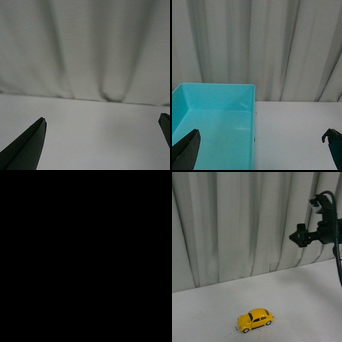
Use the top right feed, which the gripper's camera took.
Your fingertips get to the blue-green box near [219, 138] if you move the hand 0.084m to the left, 0.249m down and 0.244m forward.
